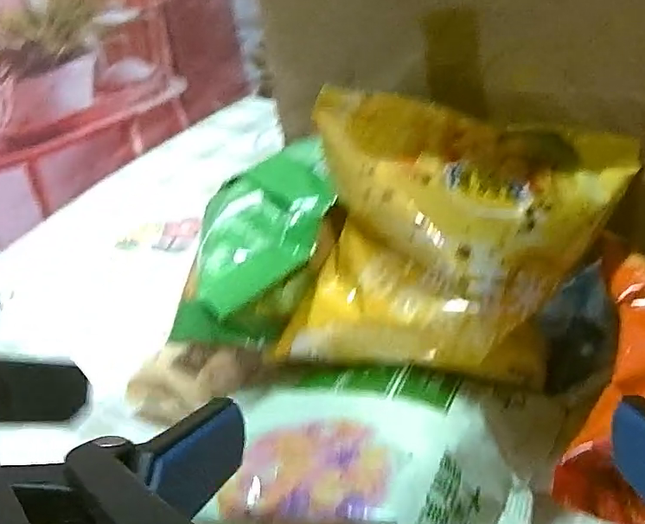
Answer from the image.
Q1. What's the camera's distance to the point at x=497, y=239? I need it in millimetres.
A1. 209 mm

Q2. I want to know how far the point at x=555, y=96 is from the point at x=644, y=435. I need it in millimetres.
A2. 218 mm

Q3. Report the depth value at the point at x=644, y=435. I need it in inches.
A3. 4.1 in

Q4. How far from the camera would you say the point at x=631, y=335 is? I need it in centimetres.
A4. 21.4 cm

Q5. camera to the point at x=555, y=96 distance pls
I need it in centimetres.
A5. 28.6 cm

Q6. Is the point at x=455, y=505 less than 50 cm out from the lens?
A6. yes

